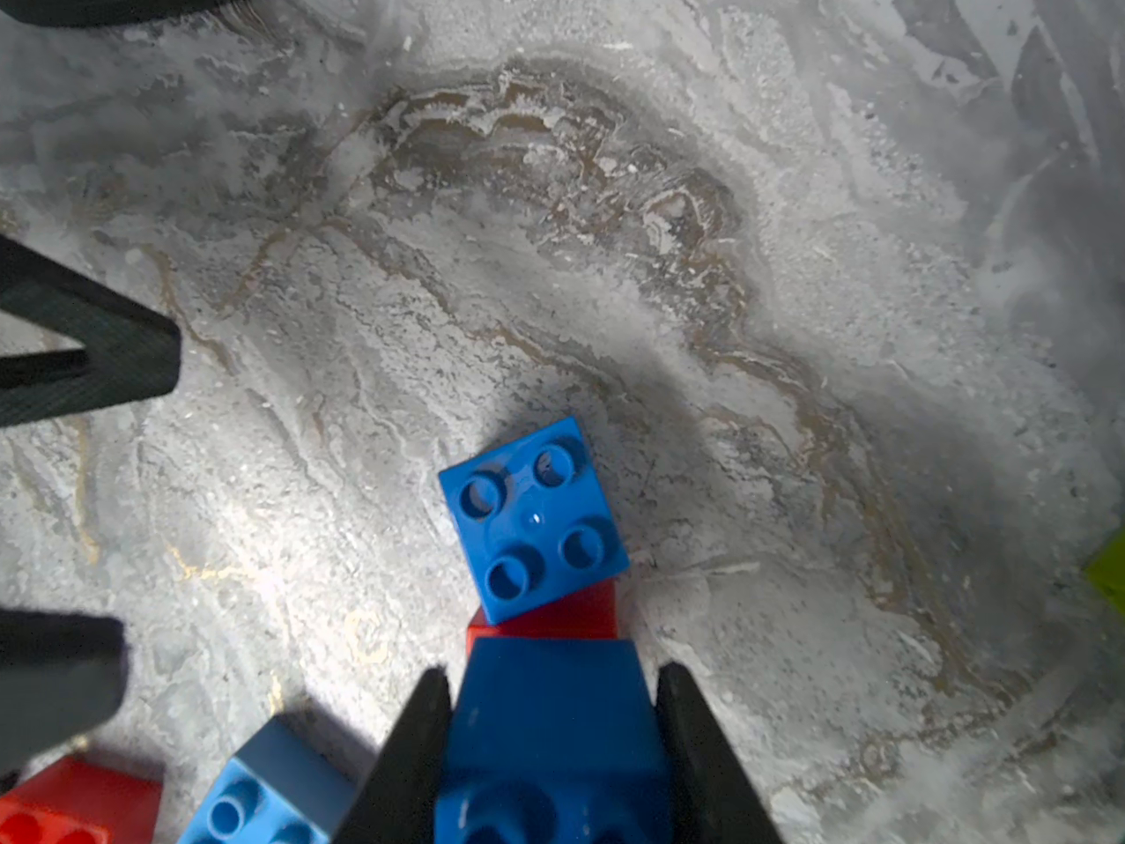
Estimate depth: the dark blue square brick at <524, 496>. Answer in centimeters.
12.3 centimeters

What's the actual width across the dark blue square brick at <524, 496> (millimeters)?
31 millimeters

